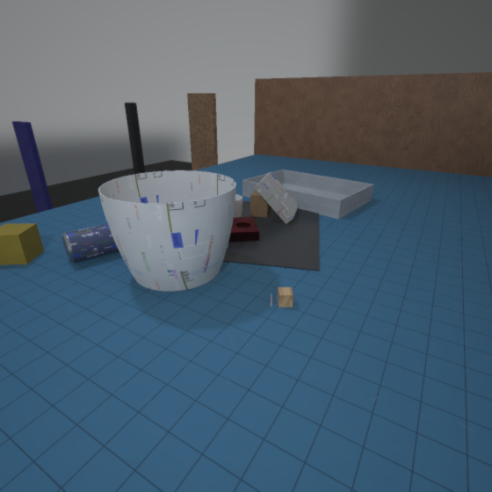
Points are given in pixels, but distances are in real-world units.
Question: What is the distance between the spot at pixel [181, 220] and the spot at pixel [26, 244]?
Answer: ~33.6 cm

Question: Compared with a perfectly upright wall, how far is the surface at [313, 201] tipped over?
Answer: ~0°

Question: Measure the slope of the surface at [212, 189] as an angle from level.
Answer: ~84°

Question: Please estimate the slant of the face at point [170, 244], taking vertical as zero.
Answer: ~9°

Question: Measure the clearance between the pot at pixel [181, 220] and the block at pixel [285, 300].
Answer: ~10.2 cm

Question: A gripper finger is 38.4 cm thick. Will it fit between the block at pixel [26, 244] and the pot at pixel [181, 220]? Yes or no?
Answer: no

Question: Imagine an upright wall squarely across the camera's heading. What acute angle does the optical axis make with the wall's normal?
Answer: ~25°

